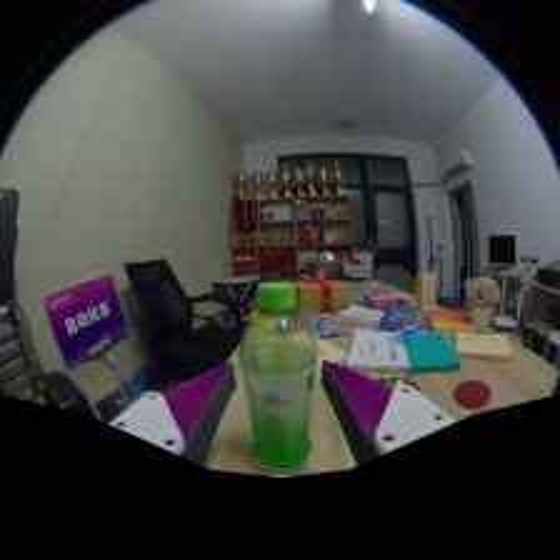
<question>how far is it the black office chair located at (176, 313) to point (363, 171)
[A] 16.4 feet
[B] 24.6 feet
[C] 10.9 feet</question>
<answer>C</answer>
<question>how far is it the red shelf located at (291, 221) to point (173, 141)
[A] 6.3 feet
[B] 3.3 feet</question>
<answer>A</answer>
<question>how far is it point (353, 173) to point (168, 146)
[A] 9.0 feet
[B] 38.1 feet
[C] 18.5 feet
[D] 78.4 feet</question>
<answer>A</answer>
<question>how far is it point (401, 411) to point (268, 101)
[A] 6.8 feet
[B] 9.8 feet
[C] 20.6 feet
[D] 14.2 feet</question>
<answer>B</answer>
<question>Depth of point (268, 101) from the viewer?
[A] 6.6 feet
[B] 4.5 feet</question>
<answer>A</answer>
